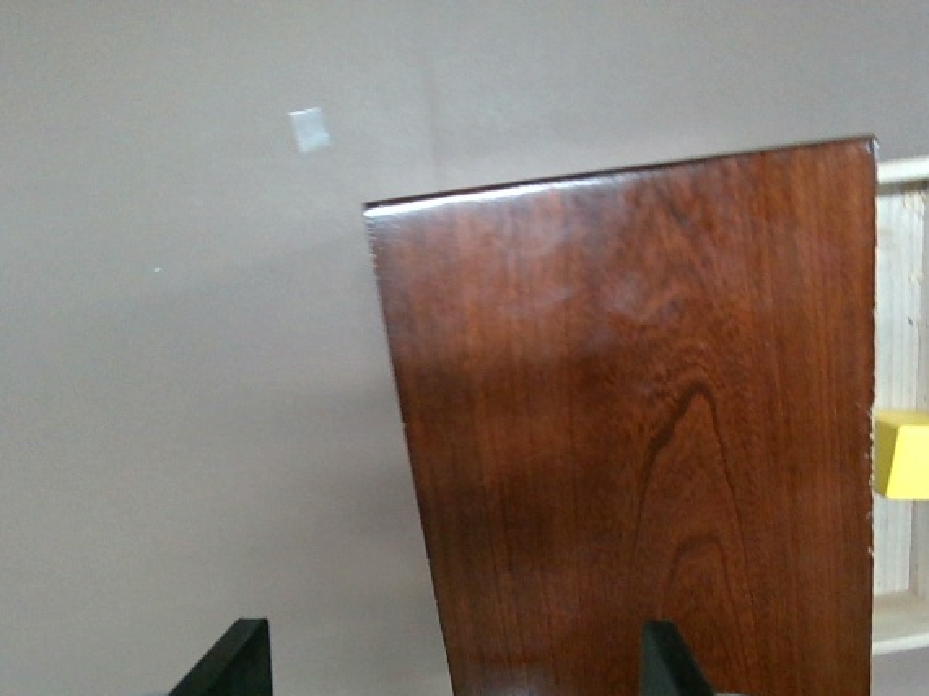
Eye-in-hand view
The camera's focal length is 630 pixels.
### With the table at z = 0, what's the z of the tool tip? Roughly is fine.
38 cm

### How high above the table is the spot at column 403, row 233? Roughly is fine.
21 cm

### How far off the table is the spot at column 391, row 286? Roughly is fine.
21 cm

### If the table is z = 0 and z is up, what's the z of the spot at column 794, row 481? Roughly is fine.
21 cm

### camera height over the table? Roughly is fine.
53 cm

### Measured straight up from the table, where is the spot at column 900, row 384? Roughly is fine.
12 cm

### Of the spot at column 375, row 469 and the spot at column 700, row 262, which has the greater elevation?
the spot at column 700, row 262

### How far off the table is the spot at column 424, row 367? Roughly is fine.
21 cm

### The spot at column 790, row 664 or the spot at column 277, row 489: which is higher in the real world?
the spot at column 790, row 664

